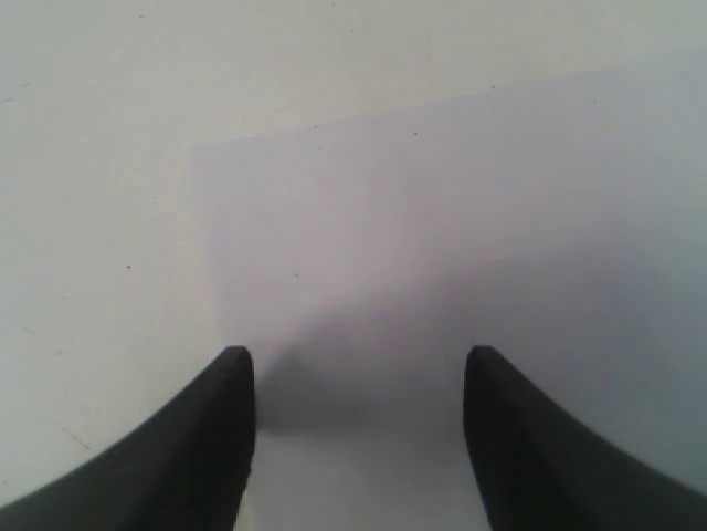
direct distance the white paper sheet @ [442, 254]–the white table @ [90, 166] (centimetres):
9
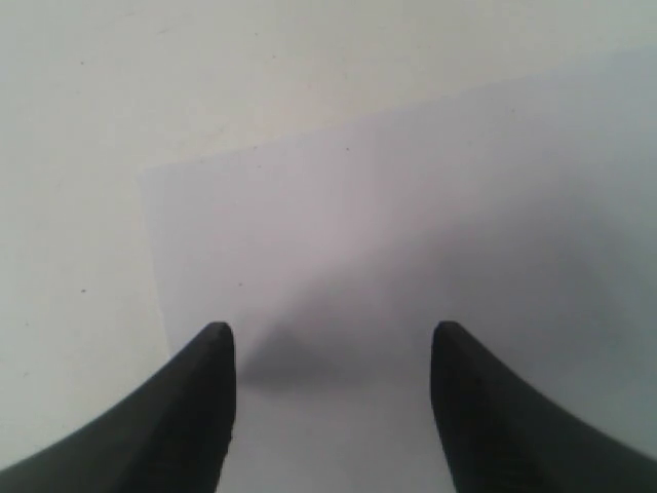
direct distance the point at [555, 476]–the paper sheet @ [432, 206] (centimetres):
9
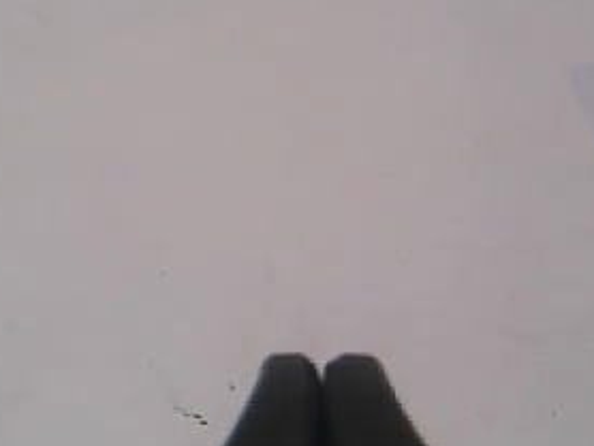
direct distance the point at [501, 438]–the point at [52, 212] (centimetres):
20
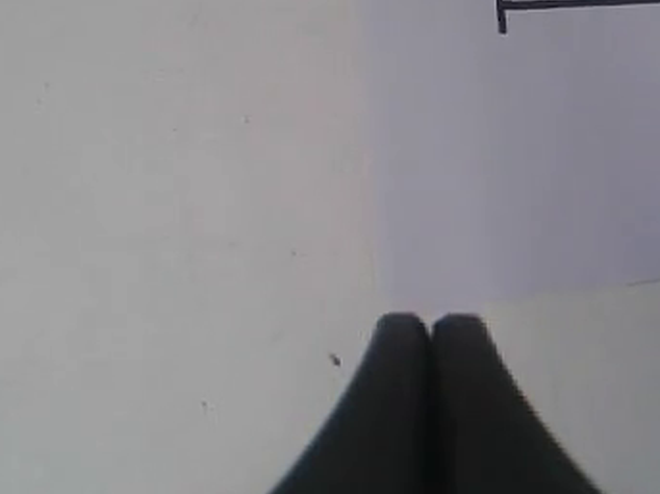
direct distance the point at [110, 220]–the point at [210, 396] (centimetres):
6
